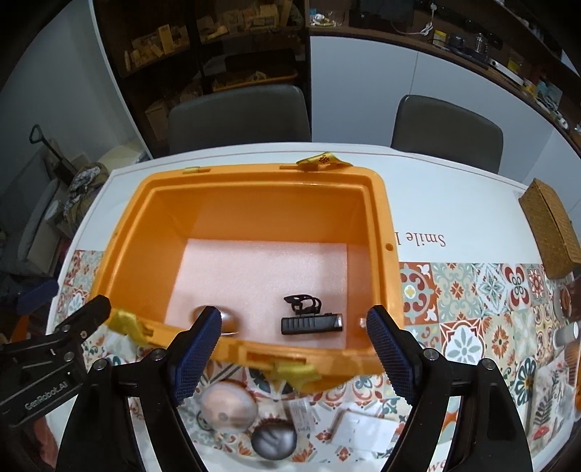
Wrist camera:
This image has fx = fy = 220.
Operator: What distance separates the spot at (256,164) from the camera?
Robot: about 22.9 cm
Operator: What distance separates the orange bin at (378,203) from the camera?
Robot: about 19.4 cm
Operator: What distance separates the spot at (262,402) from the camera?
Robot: about 23.5 cm
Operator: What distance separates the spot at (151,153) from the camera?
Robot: about 95.3 cm
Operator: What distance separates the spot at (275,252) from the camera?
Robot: about 32.5 cm
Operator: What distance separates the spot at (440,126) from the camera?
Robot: about 40.3 cm
